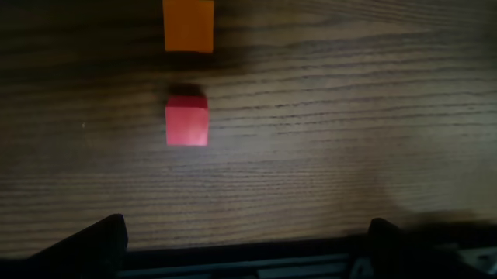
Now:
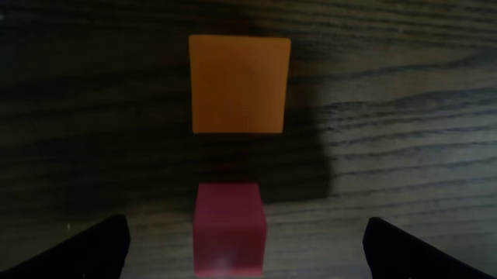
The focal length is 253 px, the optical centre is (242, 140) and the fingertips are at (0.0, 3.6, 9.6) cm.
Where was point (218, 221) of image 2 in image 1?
[180, 106]
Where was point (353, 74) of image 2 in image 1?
[260, 27]
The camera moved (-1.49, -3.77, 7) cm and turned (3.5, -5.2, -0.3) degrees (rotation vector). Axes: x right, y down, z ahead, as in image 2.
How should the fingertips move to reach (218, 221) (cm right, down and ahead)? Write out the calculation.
Same point in image 1: (180, 106)
Lens distortion: small
Corrected for the turn = (180, 106) rotated by (-3.5, 5.2, 0.3) degrees = (204, 122)
Parallax in y = 122 - 221 = -99 px
Pixels from centre = 122 - 140 = -18 px
Depth = (focal length · move down - pixels from centre · move ahead) / parallax = (253 · (-3.77) - (-18) · 7) / (-99) = (-953.81 - (-126)) / (-99) = -827.81 / (-99) = 8.4 cm
Right of the camera = (x - centre x) · depth / focal length = (218 - 242) · 8.4 / 253 = -0.8 cm
Down from the camera = (y - centre y) · depth / focal length = (221 - 140) · 8.4 / 253 = 2.7 cm
From the fingertips = (right, down, depth) - fingertips = (-0.8, 2.7, 8.4) - (0.0, 3.6, 9.6) = (-0.8, -0.9, -1.2) cm
If I closed now, would that point be between the fingertips? maybe
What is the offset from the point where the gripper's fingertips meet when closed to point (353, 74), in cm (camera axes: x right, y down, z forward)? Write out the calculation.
Same point in image 1: (260, 27)
Lens distortion: small
Corrected for the turn = (260, 27) rotated by (-3.5, 5.2, 0.3) degrees = (283, 44)
Parallax in x = 283 - 353 = -70 px
Pixels from centre = 283 - 242 = 41 px
Depth = (focal length · move right - pixels from centre · move ahead) / parallax = (253 · (-1.49) - 41 · 7) / (-70) = (-376.97 - 287) / (-70) = -663.97 / (-70) = 9.5 cm
Right of the camera = (x - centre x) · depth / focal length = (353 - 242) · 9.5 / 253 = 4.2 cm
Down from the camera = (y - centre y) · depth / focal length = (74 - 140) · 9.5 / 253 = -2.5 cm
From the fingertips = (right, down, depth) - fingertips = (4.2, -2.5, 9.5) - (0.0, 3.6, 9.6) = (4.2, -6.1, -0.1) cm
If I closed now, would that point be between the fingertips? no
